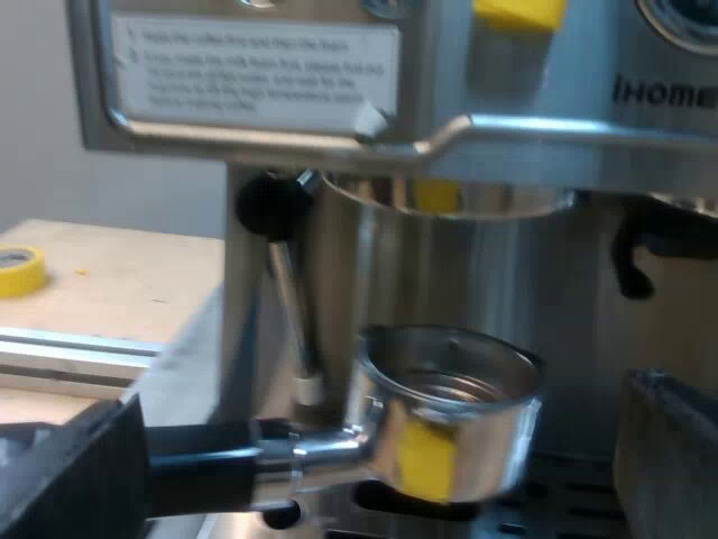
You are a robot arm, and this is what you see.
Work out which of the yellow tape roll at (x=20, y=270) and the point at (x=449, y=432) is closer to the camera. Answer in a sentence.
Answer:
The point at (x=449, y=432) is closer.
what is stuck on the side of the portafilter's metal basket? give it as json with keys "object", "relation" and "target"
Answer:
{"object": "yellow piece of tape", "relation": "on", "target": "portafilter basket"}
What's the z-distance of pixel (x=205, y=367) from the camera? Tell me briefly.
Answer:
About 40.2 cm from the camera.
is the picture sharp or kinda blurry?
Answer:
kinda blurry
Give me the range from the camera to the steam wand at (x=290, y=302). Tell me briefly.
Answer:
Depth: 31.7 cm.
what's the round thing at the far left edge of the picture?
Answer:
a roll of yellow tape
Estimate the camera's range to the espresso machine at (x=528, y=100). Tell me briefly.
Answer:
16.6 cm or so.
